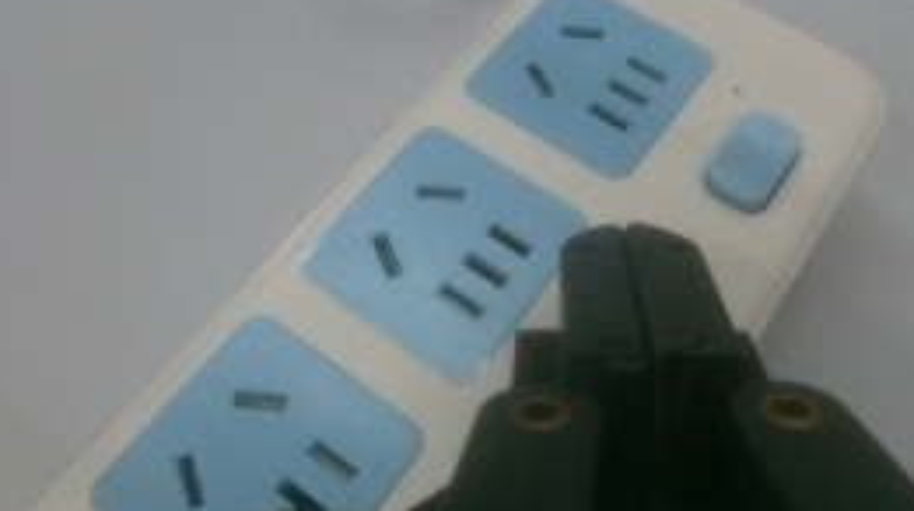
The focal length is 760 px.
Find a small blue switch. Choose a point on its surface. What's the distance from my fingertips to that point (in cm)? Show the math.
Where the fingertips would meet: at (615, 282), depth ≈ 11.2 cm
Small blue switch: at (751, 166), depth ≈ 12.8 cm
Ahead = object depth - fingertip depth = 12.8 - 11.2 = 1.6 cm
Right of the fingertips ≈ 2.4 cm
Down from the fingertips ≈ -1.9 cm
Total distance = sqrt(ahead^2 + right^2 + down^2) = sqrt(1.6^2 + 2.4^2 + (-1.9)^2) = 3.5 cm
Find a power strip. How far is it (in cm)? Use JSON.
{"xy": [635, 106], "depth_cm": 13.4}
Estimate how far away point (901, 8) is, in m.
0.186
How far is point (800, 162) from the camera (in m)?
0.131
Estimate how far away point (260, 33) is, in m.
0.177
